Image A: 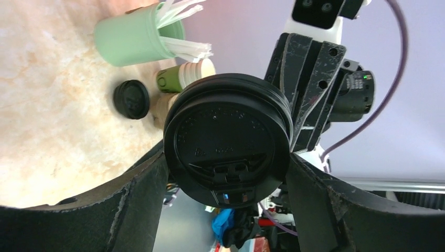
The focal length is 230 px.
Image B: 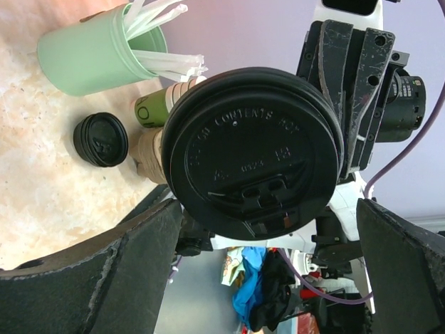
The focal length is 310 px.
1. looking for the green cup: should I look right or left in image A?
left
